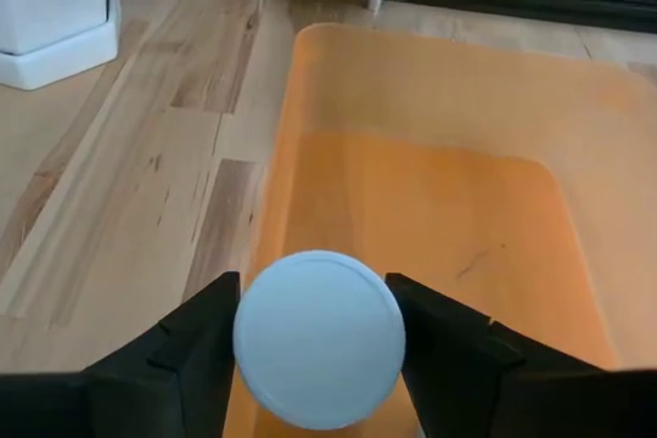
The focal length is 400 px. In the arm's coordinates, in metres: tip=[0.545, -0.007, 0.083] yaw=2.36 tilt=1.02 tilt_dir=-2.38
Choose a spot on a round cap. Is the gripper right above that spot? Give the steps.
Round cap: pixel (319, 292)
Spot straight below the gripper: (294, 375)
Error right in the picture ≈ -0.003 m
Error up in the picture ≈ -0.013 m (measured parallel to the ground, though from here the point appears above the landing spot)
Picture right, in the arm's axes = (cos(yaw), sin(yaw)) = (cos(2.36), sin(2.36)) = (-0.710, 0.704)
Picture up, in the arm's axes = (-sin(yaw), cos(yaw)) = (-0.704, -0.710)
Move = error right · picture right + error up · picture up = -0.003 · (-0.710, 0.704) + (-0.013) · (-0.704, -0.710) = (0.011, 0.007) m
Target = tip + move = (0.545, -0.007) + (0.011, 0.007) = (0.556, 0.000) m
Distance to move = √(0.011² + 0.007²) = 0.013 m
Lined up (within 0.02 m)? 0.013 < 0.02, so yes
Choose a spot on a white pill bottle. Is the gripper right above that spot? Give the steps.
White pill bottle: pixel (319, 338)
Spot straight below the gripper: (294, 375)
Error right in the picture ≈ -0.004 m
Error up in the picture ≈ -0.022 m (measured parallel to the ground, though from here the point appears above the landing spot)
Picture right, in the arm's axes = (cos(yaw), sin(yaw)) = (cos(2.36), sin(2.36)) = (-0.710, 0.704)
Picture up, in the arm's axes = (-sin(yaw), cos(yaw)) = (-0.704, -0.710)
Move = error right · picture right + error up · picture up = -0.004 · (-0.710, 0.704) + (-0.022) · (-0.704, -0.710) = (0.018, 0.013) m
Target = tip + move = (0.545, -0.007) + (0.018, 0.013) = (0.563, 0.006) m
Distance to move = √(0.018² + 0.013²) = 0.022 m
Lined up (within 0.02 m)? 0.022 ≥ 0.02, so no
